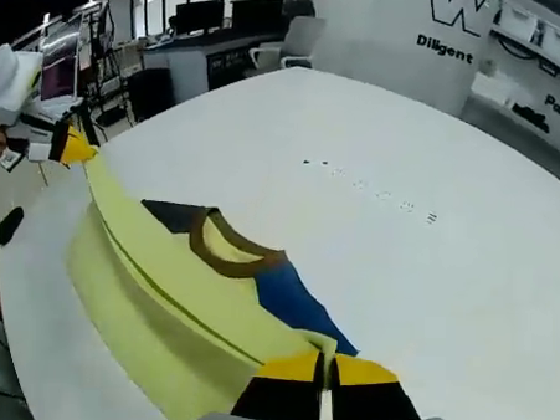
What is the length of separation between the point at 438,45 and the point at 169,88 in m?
2.487

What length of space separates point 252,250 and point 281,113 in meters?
0.406

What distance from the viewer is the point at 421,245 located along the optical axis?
311 mm

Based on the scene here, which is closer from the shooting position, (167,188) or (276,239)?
(276,239)

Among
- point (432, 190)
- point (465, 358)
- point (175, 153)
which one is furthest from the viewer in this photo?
point (175, 153)

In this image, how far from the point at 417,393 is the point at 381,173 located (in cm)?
35.0

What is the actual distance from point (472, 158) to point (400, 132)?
193 mm

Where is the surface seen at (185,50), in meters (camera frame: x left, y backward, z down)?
(0.843, -1.807, -1.342)

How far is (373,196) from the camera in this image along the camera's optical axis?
380 mm

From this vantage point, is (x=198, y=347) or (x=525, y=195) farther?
(x=525, y=195)

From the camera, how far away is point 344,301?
259 millimetres

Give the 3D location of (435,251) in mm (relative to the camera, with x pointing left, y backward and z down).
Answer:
(-206, -302, 53)

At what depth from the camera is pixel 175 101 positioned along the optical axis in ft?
7.290

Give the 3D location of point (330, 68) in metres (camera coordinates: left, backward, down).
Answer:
(-0.385, -1.970, -1.212)

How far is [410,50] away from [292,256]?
248.4cm

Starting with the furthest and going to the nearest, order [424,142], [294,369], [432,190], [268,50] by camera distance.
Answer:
[268,50], [424,142], [432,190], [294,369]

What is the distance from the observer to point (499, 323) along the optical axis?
0.701 feet

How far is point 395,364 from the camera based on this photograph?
0.202m

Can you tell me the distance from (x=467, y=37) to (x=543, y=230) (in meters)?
2.189

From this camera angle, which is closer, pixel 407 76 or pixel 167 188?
pixel 167 188

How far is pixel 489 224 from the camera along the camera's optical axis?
1.113 feet

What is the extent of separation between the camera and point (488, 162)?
1.634 feet

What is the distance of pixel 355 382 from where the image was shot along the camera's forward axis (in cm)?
7.4
